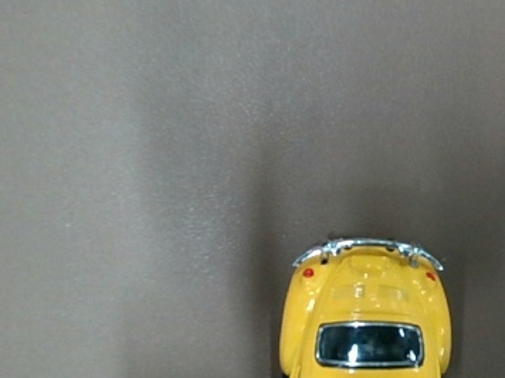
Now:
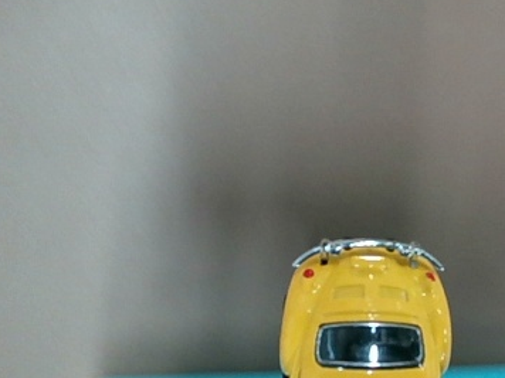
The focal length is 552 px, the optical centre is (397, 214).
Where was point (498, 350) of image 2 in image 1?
out of view
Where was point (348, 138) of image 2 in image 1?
out of view
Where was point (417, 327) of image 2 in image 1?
moved
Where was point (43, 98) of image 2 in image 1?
out of view
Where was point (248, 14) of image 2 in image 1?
[449, 189]
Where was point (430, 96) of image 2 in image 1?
out of view
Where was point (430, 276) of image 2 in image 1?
moved
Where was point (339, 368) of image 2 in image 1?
moved
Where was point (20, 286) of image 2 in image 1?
out of view
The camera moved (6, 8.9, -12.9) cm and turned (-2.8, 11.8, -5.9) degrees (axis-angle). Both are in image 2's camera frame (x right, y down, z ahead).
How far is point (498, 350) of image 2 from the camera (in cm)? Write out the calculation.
Match in image 1: out of view, so can't triangulate
Estimated depth ≈ 36.2 cm
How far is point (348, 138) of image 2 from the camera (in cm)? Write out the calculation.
Match in image 1: out of view, so can't triangulate
Estimated depth ≈ 30.9 cm
